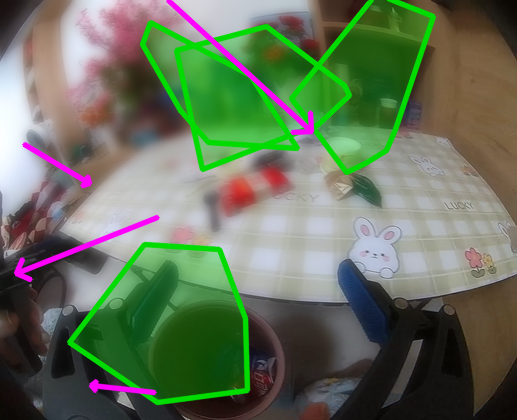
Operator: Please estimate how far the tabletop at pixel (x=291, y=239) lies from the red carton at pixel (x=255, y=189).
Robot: 10.2 centimeters.
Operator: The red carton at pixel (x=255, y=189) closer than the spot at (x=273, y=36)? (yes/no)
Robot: Yes.
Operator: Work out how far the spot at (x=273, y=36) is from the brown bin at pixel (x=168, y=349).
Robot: 84.1 centimeters.
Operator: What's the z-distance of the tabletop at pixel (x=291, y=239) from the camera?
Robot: 25.7 centimeters.
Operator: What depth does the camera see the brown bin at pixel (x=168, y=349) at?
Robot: 30.9 centimeters.
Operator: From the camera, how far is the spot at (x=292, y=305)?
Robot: 64.5 centimeters.
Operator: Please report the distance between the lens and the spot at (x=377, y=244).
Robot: 22.3 centimeters.
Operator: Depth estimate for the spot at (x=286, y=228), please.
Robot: 27.3 centimeters.
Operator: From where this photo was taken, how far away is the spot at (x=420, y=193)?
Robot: 27.7 centimeters.
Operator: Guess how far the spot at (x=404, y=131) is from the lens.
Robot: 50.0 centimeters.
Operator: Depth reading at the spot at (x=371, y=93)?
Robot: 68.5 centimeters.
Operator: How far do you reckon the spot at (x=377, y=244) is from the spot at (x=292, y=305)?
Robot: 52.1 centimeters.
